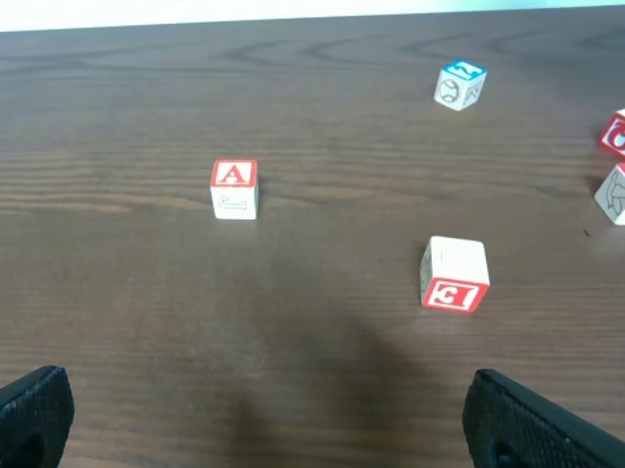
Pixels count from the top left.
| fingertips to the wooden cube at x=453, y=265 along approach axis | 14 cm. |
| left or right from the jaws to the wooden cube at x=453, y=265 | Right. |
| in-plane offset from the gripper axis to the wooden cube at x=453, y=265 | Right by 10 cm / down by 5 cm. |
